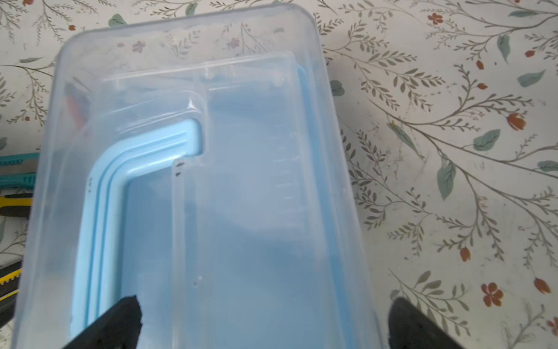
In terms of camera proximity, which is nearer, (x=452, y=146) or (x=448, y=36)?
(x=452, y=146)

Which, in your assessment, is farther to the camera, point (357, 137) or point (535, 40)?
point (535, 40)

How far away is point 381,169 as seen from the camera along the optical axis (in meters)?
0.238

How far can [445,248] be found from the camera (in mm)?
221

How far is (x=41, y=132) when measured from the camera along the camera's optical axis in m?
0.248

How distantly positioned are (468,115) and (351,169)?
124 millimetres

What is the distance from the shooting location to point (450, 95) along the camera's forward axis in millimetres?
258

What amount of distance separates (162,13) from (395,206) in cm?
32.0

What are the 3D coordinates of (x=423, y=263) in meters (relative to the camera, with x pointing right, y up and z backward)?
(0.117, -0.068, -0.217)

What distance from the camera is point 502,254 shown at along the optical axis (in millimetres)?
220

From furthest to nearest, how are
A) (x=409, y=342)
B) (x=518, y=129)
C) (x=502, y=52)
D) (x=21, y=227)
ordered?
(x=502, y=52) > (x=518, y=129) > (x=21, y=227) > (x=409, y=342)

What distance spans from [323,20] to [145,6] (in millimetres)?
212

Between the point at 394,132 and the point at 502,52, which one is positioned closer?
the point at 394,132

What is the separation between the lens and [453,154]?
0.794ft

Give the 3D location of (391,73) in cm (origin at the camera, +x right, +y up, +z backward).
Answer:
(11.4, 9.7, -26.5)

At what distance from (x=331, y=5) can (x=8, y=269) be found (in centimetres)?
39.0

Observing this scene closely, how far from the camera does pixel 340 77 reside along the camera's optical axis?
0.264 metres

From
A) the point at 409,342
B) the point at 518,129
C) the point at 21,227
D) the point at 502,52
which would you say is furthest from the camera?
the point at 502,52

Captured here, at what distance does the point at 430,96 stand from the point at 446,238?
0.127 m

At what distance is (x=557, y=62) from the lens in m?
0.267

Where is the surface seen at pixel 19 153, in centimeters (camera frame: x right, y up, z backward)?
(-26.4, 2.0, -24.2)

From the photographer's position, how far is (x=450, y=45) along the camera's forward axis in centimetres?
27.4

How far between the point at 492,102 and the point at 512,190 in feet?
0.264
